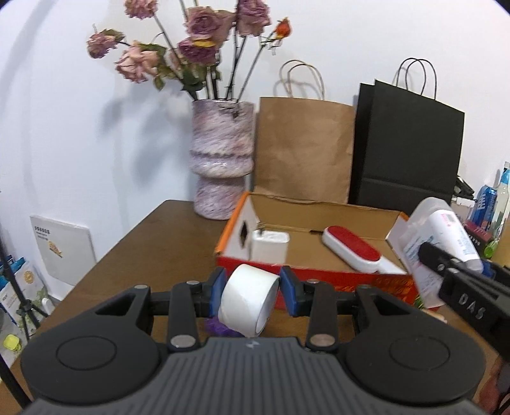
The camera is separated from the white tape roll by five inches.
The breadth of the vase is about five inches.
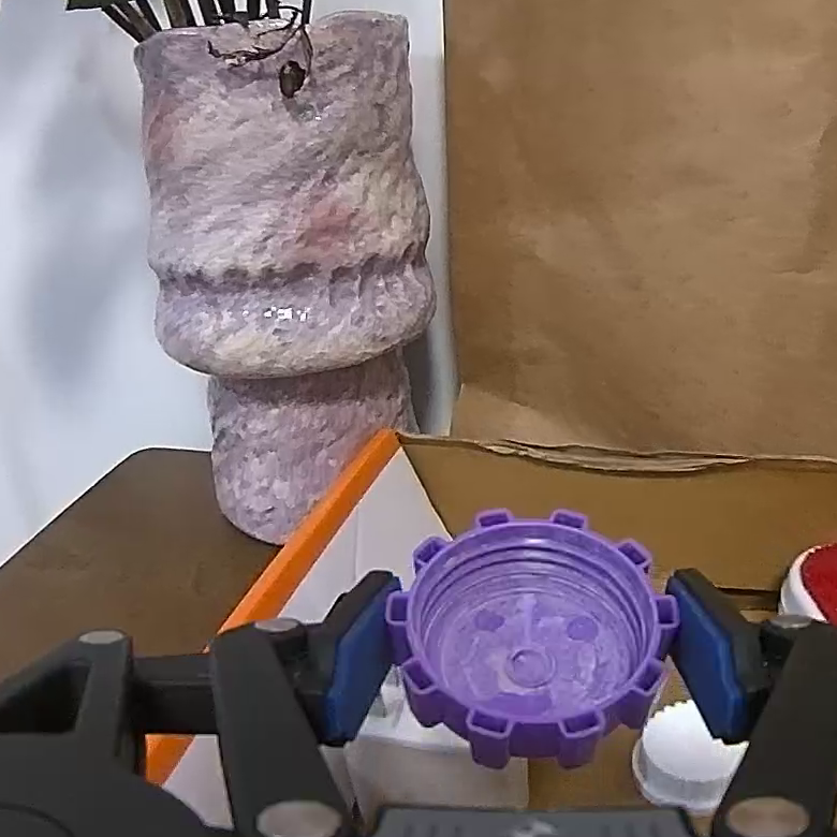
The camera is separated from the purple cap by six inches.
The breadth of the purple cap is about two inches.
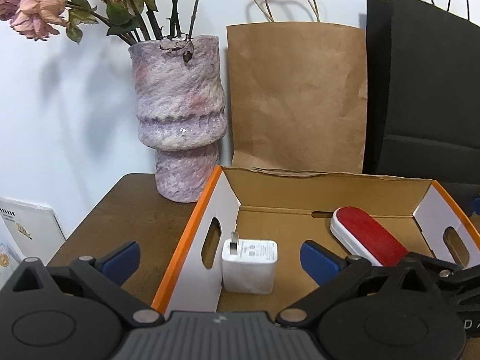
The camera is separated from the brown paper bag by twelve inches.
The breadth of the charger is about two inches.
